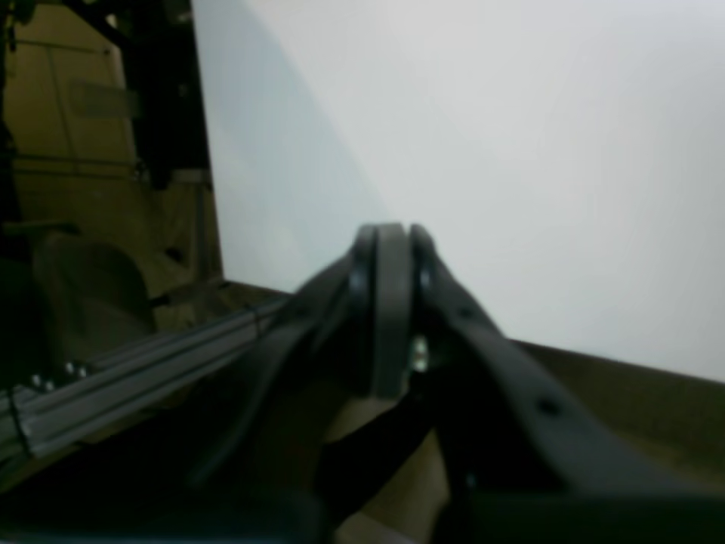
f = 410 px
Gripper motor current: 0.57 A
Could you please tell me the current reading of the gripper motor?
The gripper motor current is 0.57 A.
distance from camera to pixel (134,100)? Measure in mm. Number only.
924
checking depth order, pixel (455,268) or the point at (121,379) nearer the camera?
pixel (455,268)
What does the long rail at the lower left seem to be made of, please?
Metal, possibly aluminium.
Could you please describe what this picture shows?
A blurry dark gripper is in front of a large, plain white surface, with a metal rail at the lower left and a dim room with a chair in the background.
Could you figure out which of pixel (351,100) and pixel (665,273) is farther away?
pixel (351,100)
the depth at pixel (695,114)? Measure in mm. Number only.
124
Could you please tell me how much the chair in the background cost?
I'm sorry, but I can't tell its price from the photo.
